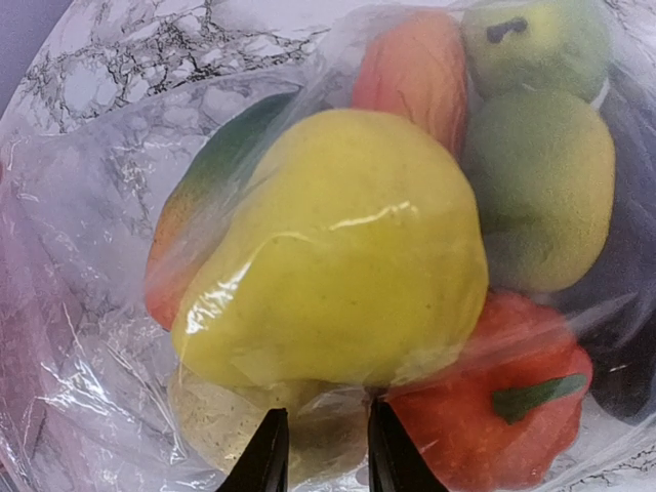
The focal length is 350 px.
If a push sent the yellow pear @ (338, 256) sliding away from the red pepper @ (492, 420), which direction would it head from the camera's viewpoint, right or left?
left

Would you agree or disagree with calling it a mistake to say the red pepper @ (492, 420) is left of the gripper from the camera's view?
agree

Reading the image from its top edge downward, does the red pepper @ (492, 420) come after the yellow pear @ (338, 256)?
yes

After a quarter turn clockwise of the image, which of the red pepper @ (492, 420) or the yellow pear @ (338, 256) lies closer to the left edge?
the red pepper

